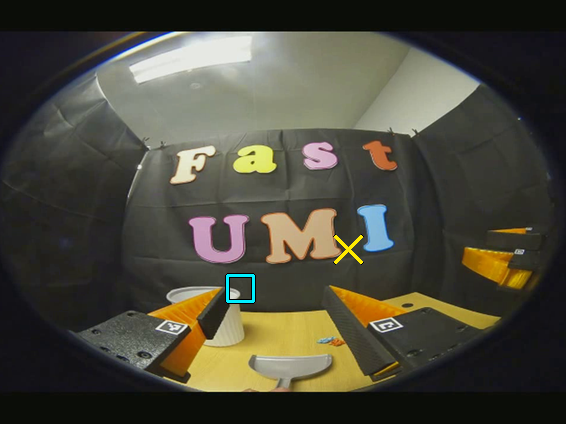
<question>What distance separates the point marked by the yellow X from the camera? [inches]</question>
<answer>28.3 inches.</answer>
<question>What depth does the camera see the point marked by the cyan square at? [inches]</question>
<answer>26.7 inches.</answer>
